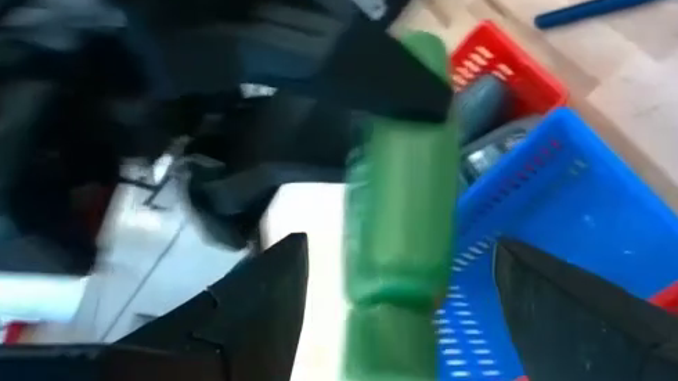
* **depth at the spot at (630,277):** 23 cm
* **more distant: the spot at (258,338) or the spot at (162,258):** the spot at (162,258)
* **camera-to-spot at (597,161) distance:** 26 cm
* **the spot at (331,197) vs the spot at (197,108) closest:** the spot at (197,108)
* **the spot at (318,162) camera range:** 15 cm
* **the spot at (162,258) → the spot at (331,197) length:** 294 cm
